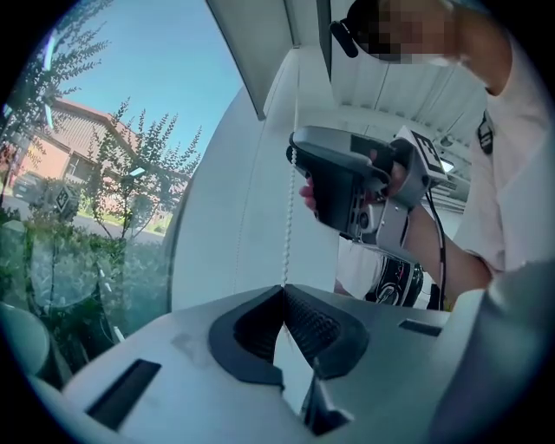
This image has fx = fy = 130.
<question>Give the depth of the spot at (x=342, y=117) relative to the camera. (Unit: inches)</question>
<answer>Approximately 41.7 inches</answer>
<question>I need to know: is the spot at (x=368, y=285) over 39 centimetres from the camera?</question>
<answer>Yes</answer>
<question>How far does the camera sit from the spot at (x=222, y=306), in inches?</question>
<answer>Approximately 2.6 inches</answer>
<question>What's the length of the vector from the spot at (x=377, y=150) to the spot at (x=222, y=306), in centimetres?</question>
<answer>Approximately 17.4 centimetres</answer>
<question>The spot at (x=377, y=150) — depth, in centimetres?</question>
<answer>Approximately 9.7 centimetres</answer>
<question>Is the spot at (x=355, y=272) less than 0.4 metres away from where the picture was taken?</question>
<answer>No</answer>
